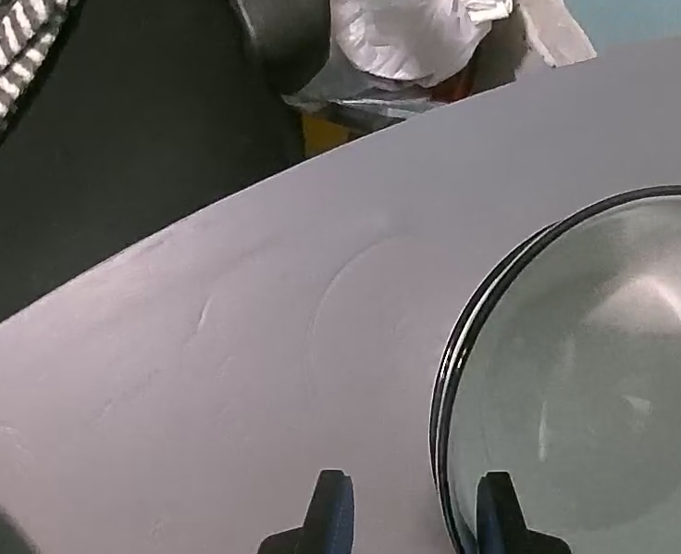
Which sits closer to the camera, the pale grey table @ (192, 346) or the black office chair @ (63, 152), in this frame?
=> the pale grey table
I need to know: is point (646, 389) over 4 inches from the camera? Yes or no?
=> yes
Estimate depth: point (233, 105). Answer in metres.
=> 0.390 metres
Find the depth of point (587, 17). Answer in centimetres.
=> 42.6 centimetres
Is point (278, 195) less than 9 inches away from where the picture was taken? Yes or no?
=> yes
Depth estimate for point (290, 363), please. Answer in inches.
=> 6.8 inches
